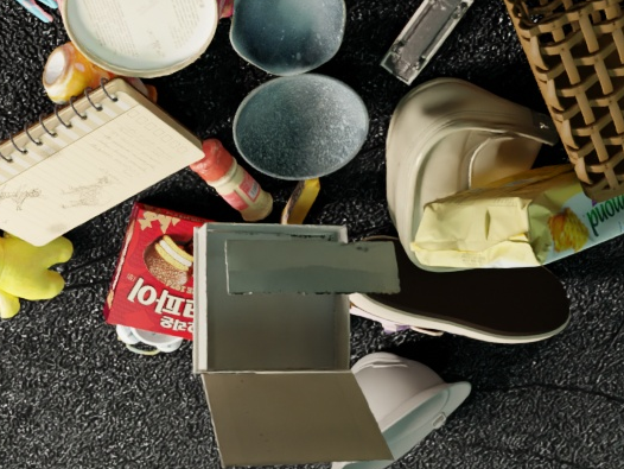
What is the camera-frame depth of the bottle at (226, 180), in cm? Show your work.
Edge pixels: (202, 144), (270, 212)
Actual size across the view ≈ 10.5 cm
Apparent size = √((270 - 202)² + (212 - 144)²) = 96 px
Focal length ≈ 1090 px
Distance = focal length · actual size / apparent size = 1090 · 10.5 / 96 = 119.2 cm
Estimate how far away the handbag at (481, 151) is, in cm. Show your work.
Edge pixels: (398, 240), (546, 118)
Actual size across the view ≈ 20.7 cm
Apparent size = √((546 - 398)² + (240 - 118)²) = 192 px
Distance = focal length · actual size / apparent size = 1090 · 20.7 / 192 = 117.5 cm
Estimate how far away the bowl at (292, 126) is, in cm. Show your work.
Edge pixels: (232, 125), (369, 125)
Actual size across the view ≈ 14.0 cm
Apparent size = 369 - 232 = 137 px
Distance = focal length · actual size / apparent size = 1090 · 14.0 / 137 = 111.4 cm
